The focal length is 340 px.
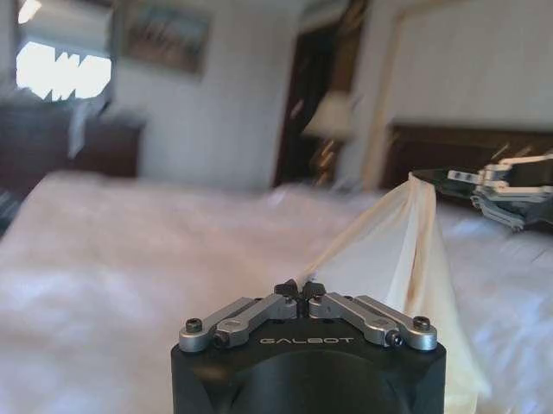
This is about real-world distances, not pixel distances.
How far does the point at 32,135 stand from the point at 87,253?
7.809ft

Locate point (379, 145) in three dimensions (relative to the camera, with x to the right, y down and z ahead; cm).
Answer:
(78.4, -50.7, 262.3)

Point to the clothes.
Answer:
(402, 246)

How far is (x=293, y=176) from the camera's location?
3.96m

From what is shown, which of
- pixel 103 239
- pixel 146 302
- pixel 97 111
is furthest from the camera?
pixel 97 111

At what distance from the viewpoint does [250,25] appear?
353.8 cm

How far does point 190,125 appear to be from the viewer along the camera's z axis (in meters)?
3.53

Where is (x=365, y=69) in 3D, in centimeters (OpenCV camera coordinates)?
(72.3, -116.6, 279.0)

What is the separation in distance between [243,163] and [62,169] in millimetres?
1808

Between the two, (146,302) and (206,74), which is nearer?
(146,302)

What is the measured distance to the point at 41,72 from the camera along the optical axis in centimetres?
280.8

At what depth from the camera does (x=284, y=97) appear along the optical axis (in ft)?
12.91

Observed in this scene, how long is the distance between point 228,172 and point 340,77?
1580mm

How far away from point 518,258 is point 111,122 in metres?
2.85

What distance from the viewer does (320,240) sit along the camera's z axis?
3.891 feet

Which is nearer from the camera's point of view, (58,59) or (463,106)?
(463,106)

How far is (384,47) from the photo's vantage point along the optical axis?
2622 millimetres

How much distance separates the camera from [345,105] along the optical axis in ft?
8.91
